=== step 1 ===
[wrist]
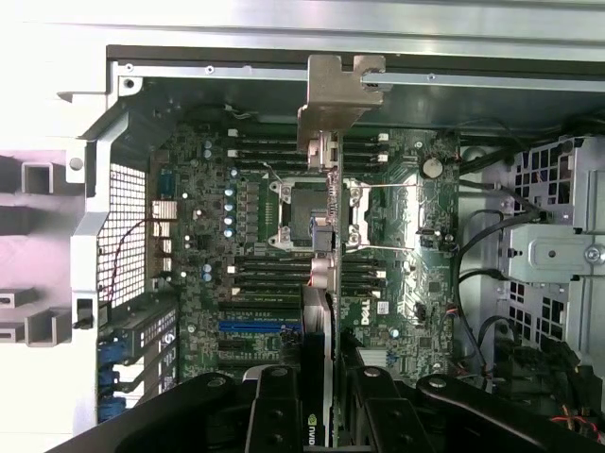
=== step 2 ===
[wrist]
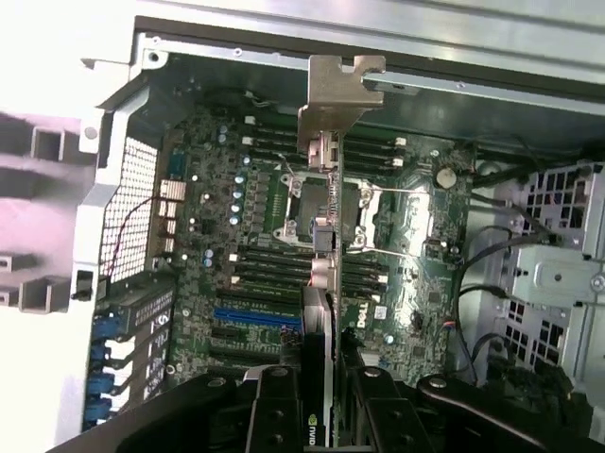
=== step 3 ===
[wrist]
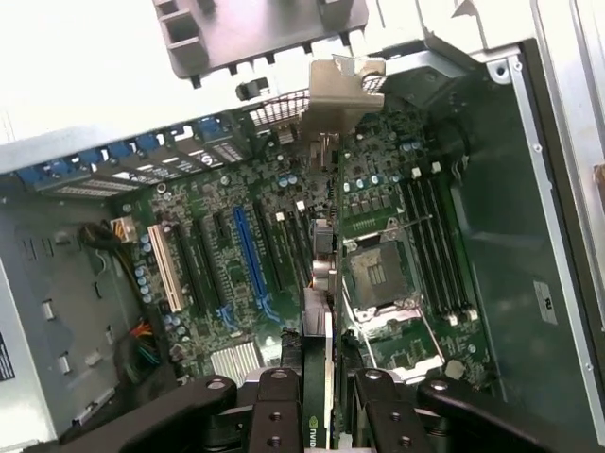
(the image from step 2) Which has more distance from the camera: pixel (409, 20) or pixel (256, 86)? pixel (409, 20)
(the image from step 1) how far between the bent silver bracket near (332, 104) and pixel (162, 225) 27.7 centimetres
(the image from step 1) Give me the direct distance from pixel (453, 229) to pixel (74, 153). 33.8 centimetres
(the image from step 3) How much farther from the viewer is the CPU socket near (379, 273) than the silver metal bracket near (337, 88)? 25.3 centimetres
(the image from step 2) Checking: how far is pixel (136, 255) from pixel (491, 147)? 35.7 centimetres
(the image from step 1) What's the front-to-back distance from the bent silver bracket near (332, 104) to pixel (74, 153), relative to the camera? 12.9 centimetres
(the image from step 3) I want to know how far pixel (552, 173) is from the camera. 21.9 centimetres
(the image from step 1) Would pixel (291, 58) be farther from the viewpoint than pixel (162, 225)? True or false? false
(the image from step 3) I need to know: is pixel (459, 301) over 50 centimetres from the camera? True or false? false
